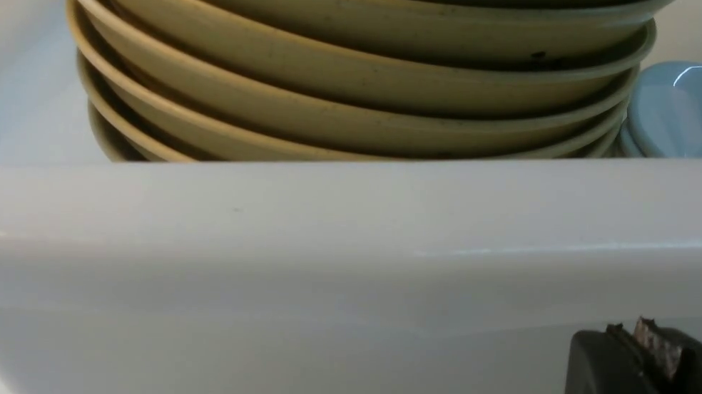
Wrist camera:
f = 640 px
- Which sits in front relative to the camera, pixel (635, 142) or pixel (372, 90)?
- pixel (372, 90)
- Distance, pixel (372, 90) to pixel (334, 21)? [cm]
- ~2.1 centimeters
- What depth does the camera see pixel (334, 21) at? [cm]
- ~16.5 centimeters
- How far back from the lens is pixel (205, 32)? [cm]
- ~17.5 centimeters
- From pixel (205, 32), how far is pixel (542, 11)? [cm]
- ~8.9 centimeters
- Pixel (635, 142) to pixel (565, 79), how far? [cm]
- ~9.4 centimeters
- Pixel (542, 11) — depth? [cm]
- ~16.6 centimeters
